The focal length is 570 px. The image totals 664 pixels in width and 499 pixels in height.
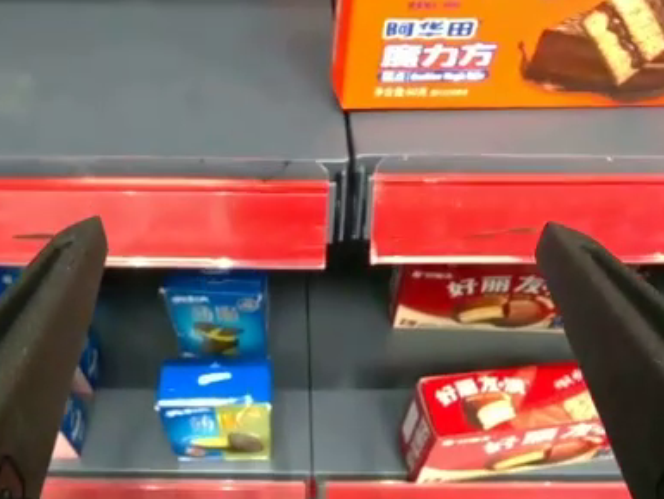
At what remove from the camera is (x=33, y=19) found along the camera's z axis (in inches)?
12.09

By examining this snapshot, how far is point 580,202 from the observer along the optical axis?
26.0cm

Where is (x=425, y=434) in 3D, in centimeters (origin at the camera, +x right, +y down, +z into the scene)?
(8.1, 16.3, 50.6)

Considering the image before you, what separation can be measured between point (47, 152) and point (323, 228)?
4.94 inches

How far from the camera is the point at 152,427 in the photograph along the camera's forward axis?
0.563 metres

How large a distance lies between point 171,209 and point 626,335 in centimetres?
18.9

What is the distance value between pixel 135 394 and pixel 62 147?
1.336 feet

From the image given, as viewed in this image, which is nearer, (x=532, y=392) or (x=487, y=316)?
(x=532, y=392)

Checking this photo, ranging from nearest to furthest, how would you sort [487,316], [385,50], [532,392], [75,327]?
[75,327]
[385,50]
[532,392]
[487,316]

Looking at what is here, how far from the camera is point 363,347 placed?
64.5 centimetres

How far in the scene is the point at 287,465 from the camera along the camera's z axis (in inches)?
22.05

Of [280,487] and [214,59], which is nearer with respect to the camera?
[214,59]

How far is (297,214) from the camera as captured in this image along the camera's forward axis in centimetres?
25.0

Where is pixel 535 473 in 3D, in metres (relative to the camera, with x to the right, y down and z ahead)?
(0.194, 0.216, 0.559)

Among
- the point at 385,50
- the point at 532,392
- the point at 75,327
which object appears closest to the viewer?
the point at 75,327

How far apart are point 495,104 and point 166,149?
0.507ft

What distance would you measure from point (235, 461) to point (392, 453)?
15.8 cm

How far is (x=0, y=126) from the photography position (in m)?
0.247

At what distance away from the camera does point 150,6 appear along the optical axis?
32.3 centimetres

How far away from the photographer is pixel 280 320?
0.659 m

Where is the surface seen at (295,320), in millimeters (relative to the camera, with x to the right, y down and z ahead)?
(-44, 83, 661)

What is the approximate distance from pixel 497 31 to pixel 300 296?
1.552 ft

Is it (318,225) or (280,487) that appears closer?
(318,225)
